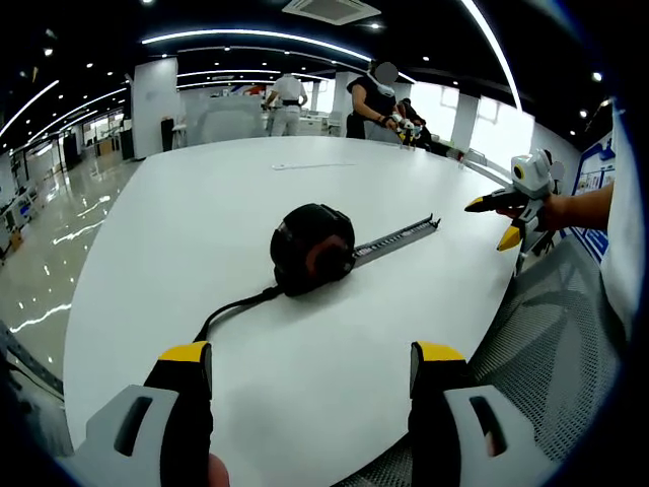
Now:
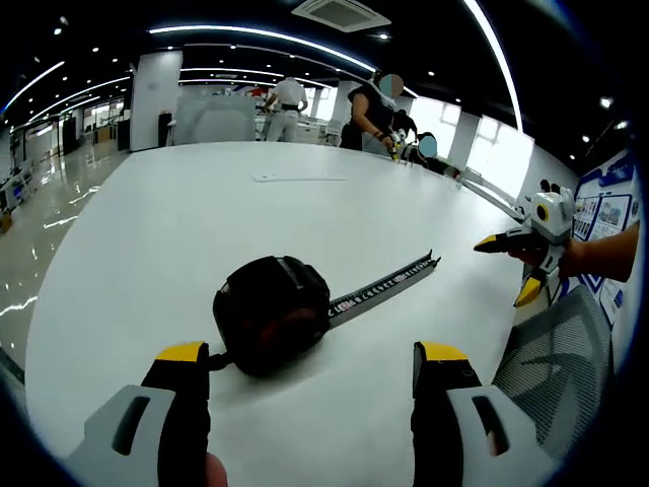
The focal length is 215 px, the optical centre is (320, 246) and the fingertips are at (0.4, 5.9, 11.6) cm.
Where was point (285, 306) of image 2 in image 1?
[327, 231]
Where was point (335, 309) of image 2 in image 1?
[357, 254]
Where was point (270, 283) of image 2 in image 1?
[314, 216]
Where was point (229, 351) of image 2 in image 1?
[279, 284]
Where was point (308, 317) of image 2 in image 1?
[341, 246]
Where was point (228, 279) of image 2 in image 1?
[284, 219]
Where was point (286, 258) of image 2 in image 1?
[322, 205]
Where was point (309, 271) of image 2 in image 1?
[339, 213]
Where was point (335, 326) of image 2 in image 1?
[357, 266]
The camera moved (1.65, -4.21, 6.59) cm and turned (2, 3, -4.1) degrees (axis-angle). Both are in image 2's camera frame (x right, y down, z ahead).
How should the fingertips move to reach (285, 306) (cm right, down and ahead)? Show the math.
Match in image 1: (327, 231)
Lens distortion: small
With the camera's turn undone = (327, 231) rotated by (-2, -3, 4.1) degrees = (317, 239)
Parallax in y = 239 - 306 = -67 px
Pixels from centre = 239 - 246 = -7 px
Depth = (focal length × move down - pixels from centre × move ahead) / parallax = (215 × (-4.21) - (-7) × 6.59) / (-67) = (-905.15 - (-46.13)) / (-67) = -859.02 / (-67) = 12.8 cm
Right of the camera ≈ -2.2 cm
Down from the camera ≈ 3.7 cm
From the fingertips = (right, down, depth) - fingertips = (-2.2, 3.7, 12.8) - (0.4, 5.9, 11.6) = (-2.6, -2.2, 1.2) cm
Between the fingers? no
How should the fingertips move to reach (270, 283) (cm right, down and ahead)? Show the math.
Match in image 1: (314, 216)
Lens distortion: small
With the camera's turn undone = (314, 216) rotated by (-2, -3, 4.1) degrees = (305, 223)
Parallax in y = 223 - 283 = -60 px
Pixels from centre = 223 - 246 = -23 px
Depth = (focal length × move down - pixels from centre × move ahead) / parallax = (215 × (-4.21) - (-23) × 6.59) / (-60) = (-905.15 - (-151.57)) / (-60) = -753.58 / (-60) = 12.6 cm
Right of the camera = (x - centre x) × depth / focal length = (270 - 320) × 12.6 / 215 = -2.9 cm
Down from the camera = (y - centre y) × depth / focal length = (283 - 246) × 12.6 / 215 = 2.2 cm
From the fingertips = (right, down, depth) - fingertips = (-2.9, 2.2, 12.6) - (0.4, 5.9, 11.6) = (-3.3, -3.7, 1.0) cm
Between the fingers? no
